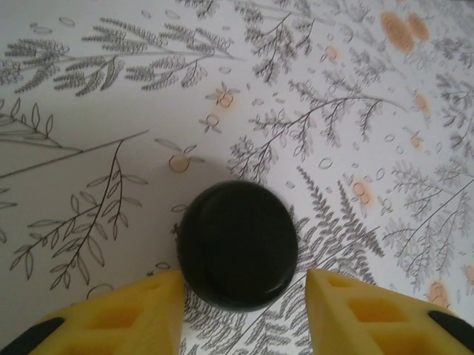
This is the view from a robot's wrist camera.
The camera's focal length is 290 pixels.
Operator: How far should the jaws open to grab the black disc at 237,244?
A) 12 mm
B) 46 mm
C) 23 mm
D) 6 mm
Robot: B
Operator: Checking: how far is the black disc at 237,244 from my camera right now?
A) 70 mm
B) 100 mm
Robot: B
